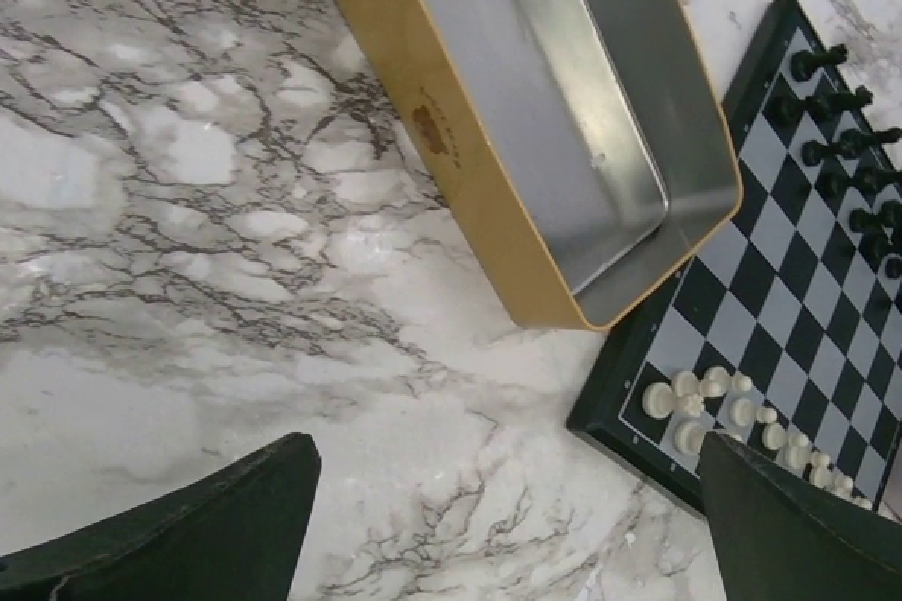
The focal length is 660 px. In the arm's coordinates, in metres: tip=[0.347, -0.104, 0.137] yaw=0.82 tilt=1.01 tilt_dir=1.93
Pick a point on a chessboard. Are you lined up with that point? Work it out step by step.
Chessboard: at (771, 349)
Going straight down, the gripper lands at: (327, 409)
Error right in the picture ≈ 0.253 m
Error up in the picture ≈ 0.024 m
Picture right, in the arm's axes = (cos(yaw), sin(yaw)) = (cos(0.82), sin(0.82)) = (0.682, 0.731)
Picture up, in the arm's axes = (-sin(yaw), cos(yaw)) = (-0.731, 0.682)
Move = error right × picture right + error up × picture up = 0.253 × (0.682, 0.731) + 0.024 × (-0.731, 0.682) = (0.155, 0.201) m
Target = tip + move = (0.347, -0.104) + (0.155, 0.201) = (0.502, 0.097) m
Distance to move = √(0.155² + 0.201²) = 0.254 m
Lined up (within 0.02 m)? 0.254 ≥ 0.02, so no
